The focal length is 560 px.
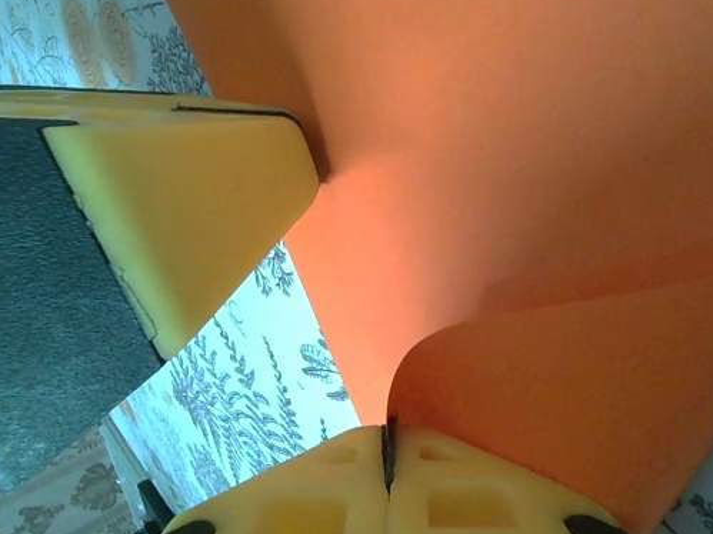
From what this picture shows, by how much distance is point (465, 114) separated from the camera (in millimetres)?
71

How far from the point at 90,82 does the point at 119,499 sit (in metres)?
0.65

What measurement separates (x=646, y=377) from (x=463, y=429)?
0.03 m

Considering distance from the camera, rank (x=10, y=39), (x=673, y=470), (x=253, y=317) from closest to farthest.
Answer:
(x=673, y=470)
(x=253, y=317)
(x=10, y=39)

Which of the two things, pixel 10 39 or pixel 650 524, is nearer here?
pixel 650 524

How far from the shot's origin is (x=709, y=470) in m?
0.06

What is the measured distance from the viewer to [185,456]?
31.3cm

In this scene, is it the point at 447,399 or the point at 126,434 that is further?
the point at 126,434

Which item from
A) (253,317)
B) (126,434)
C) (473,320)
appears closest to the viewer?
(473,320)

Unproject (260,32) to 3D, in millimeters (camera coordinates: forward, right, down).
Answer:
(103, -18, -44)

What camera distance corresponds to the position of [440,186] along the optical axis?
3.12 inches

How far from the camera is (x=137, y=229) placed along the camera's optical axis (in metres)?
0.07

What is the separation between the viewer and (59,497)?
2.197 ft

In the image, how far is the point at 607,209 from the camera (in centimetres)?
6.0

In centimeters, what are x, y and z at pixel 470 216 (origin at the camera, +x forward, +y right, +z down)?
(7.7, 1.6, -0.7)

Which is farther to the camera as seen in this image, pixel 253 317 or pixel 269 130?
pixel 253 317

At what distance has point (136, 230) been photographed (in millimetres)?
75

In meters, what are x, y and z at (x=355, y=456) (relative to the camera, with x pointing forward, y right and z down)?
(0.081, 0.000, 0.027)

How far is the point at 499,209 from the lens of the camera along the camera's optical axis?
72mm

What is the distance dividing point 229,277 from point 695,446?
0.212 feet

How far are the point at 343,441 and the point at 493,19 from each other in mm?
62

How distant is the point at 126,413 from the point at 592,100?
0.47 m

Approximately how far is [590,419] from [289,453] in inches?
4.76
